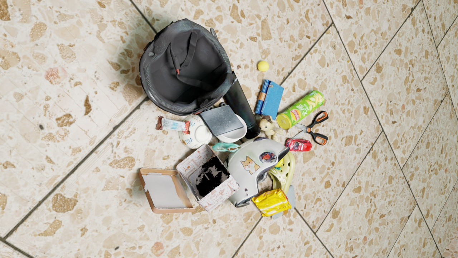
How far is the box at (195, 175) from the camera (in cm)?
98.6
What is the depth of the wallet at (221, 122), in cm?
105.9
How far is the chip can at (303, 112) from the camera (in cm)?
130.1
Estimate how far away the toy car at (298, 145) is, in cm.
133.0
